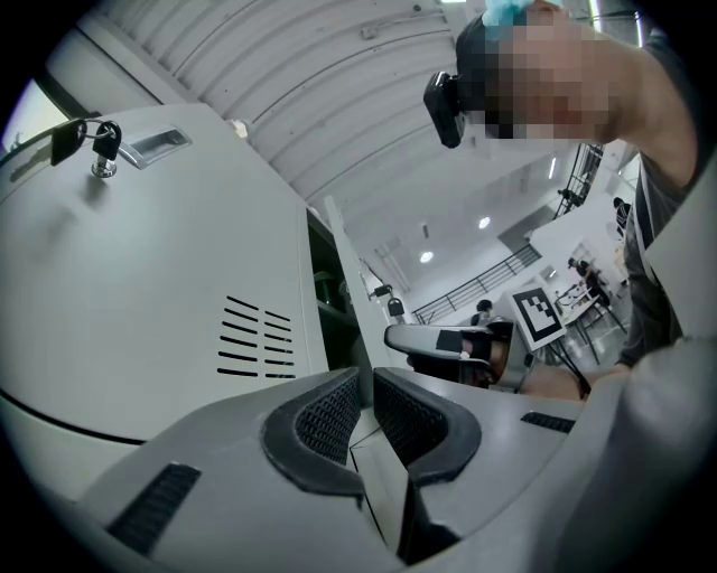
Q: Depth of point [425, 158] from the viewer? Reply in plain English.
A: Point [425, 158] sits 128.5 centimeters from the camera.
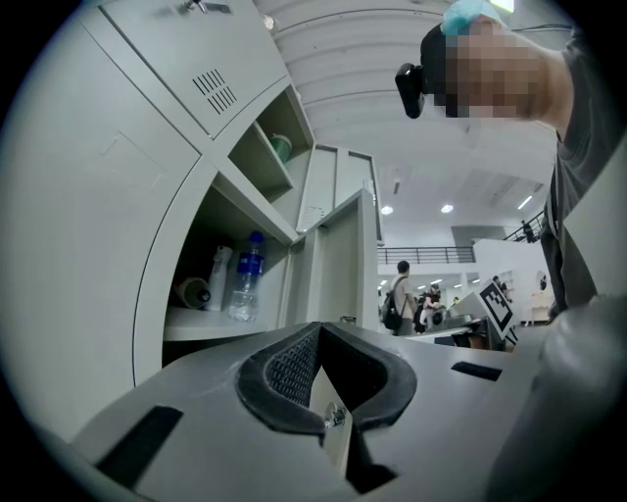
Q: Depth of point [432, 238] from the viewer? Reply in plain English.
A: Point [432, 238] sits 528.3 centimeters from the camera.
